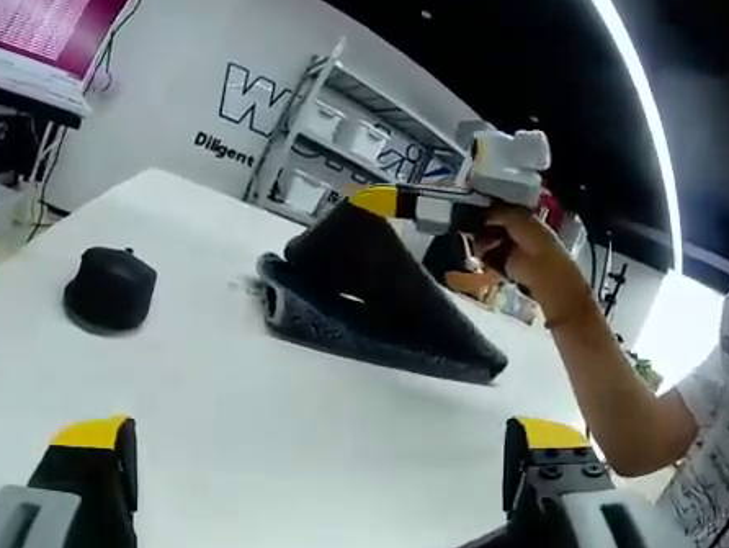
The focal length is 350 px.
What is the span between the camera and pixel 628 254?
4886mm

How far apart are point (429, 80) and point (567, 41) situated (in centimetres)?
165.4

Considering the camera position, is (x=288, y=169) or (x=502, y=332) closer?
(x=502, y=332)

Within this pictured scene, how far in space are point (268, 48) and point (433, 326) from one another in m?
2.845

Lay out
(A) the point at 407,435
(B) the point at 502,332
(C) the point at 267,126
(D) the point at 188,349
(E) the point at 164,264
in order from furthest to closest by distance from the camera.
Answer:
(C) the point at 267,126 > (B) the point at 502,332 > (E) the point at 164,264 > (A) the point at 407,435 > (D) the point at 188,349

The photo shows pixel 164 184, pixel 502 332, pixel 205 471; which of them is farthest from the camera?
pixel 502 332

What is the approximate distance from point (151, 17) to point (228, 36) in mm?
685

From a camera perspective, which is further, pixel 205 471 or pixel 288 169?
pixel 288 169

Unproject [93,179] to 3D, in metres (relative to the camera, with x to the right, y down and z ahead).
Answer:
(-2.035, -0.716, 1.943)

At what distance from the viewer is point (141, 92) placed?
1.923 m

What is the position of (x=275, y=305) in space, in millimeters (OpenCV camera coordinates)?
(-88, 31, 331)

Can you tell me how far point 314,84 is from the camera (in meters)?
2.413

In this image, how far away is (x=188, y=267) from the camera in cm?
34.8

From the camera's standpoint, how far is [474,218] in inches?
13.01

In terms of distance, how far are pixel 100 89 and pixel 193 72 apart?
2.513 feet

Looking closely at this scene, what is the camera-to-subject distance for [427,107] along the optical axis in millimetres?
3429

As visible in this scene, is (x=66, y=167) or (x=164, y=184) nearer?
(x=164, y=184)

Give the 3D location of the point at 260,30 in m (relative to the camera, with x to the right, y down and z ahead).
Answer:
(-0.814, -2.017, 2.232)

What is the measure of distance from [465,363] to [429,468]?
224 mm

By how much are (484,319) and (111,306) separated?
3.819 ft

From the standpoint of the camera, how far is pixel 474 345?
43.3 cm

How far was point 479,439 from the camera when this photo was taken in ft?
0.939

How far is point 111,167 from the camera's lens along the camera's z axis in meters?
2.000
